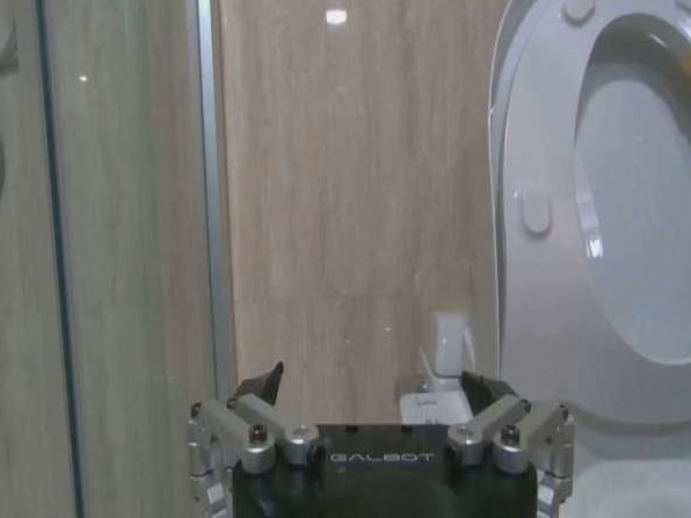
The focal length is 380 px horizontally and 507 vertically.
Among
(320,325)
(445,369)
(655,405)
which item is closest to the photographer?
(655,405)

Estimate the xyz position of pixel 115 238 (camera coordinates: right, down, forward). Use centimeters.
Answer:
(-43.4, -2.9, 73.0)

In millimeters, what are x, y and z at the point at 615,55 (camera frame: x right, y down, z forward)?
(320, -182, 437)

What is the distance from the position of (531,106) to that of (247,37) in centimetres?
60.4

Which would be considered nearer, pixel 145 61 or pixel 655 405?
pixel 655 405

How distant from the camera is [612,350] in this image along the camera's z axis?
14.56 inches

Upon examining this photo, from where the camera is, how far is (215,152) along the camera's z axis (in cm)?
71.0

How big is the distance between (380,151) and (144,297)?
505mm

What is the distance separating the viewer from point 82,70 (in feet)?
2.40

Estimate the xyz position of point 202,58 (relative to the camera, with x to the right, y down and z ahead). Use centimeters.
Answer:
(-26.0, -27.4, 70.1)

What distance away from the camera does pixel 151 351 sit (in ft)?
2.32

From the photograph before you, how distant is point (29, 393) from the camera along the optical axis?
0.77m

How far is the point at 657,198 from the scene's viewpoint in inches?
16.57

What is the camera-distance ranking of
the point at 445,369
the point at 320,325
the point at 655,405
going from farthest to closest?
1. the point at 320,325
2. the point at 445,369
3. the point at 655,405

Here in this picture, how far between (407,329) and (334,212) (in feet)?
0.78

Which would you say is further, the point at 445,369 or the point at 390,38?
the point at 390,38

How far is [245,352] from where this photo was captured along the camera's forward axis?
2.596ft

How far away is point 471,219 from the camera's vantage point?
2.545 ft

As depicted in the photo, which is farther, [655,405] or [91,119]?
[91,119]

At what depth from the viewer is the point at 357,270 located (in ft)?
2.57

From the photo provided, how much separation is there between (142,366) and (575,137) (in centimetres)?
74.5

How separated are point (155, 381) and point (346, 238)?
0.41 meters

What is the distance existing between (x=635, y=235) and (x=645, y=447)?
0.18 meters
